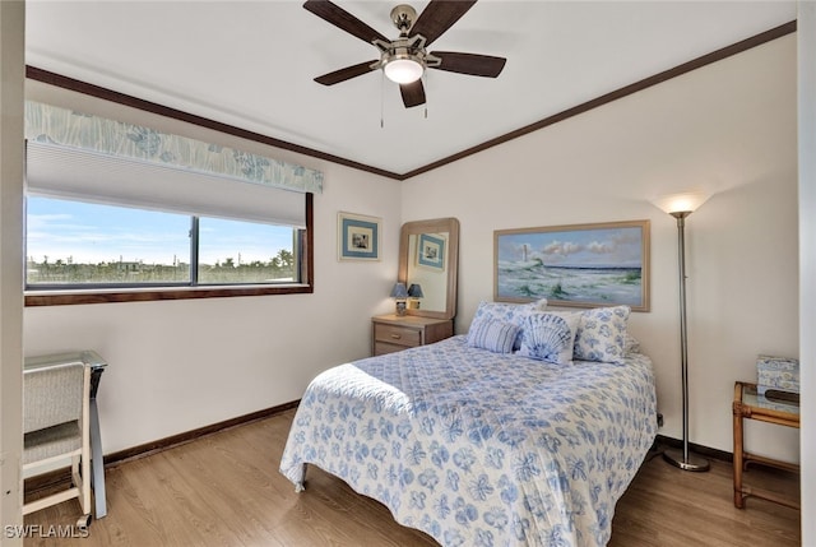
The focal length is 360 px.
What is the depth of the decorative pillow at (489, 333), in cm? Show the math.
Edges: (469, 329), (515, 340)
Actual size ≈ 37.1 cm
Size in the image = √((515 − 469)² + (340 − 329)²) = 47 px
Depth = focal length × actual size ÷ size in the image = 360 × 37.1 ÷ 47 = 284.2 cm
